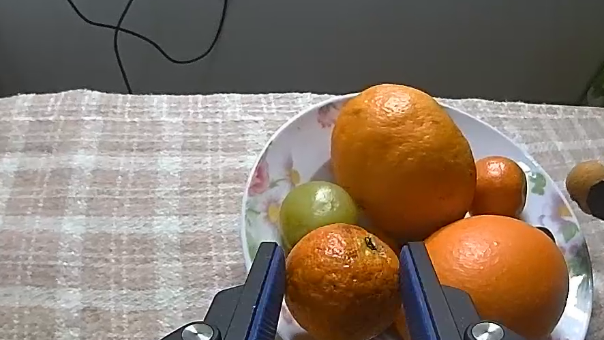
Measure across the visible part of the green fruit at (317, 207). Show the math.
Actual size ≈ 2.9 cm
Edges: (280, 222), (349, 195)
Size in the image = √((349 - 280)² + (222 - 195)²) = 74 px
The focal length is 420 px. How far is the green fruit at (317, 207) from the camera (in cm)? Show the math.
Distance from the camera = focal length · actual size / size in the image = 420 · 2.9 / 74 = 16.5 cm
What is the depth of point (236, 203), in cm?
20.7
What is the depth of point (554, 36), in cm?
70.3
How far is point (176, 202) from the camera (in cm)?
19.7
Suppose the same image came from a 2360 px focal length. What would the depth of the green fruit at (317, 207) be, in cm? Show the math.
Distance from the camera = focal length · actual size / size in the image = 2360 · 2.9 / 74 = 92.5 cm
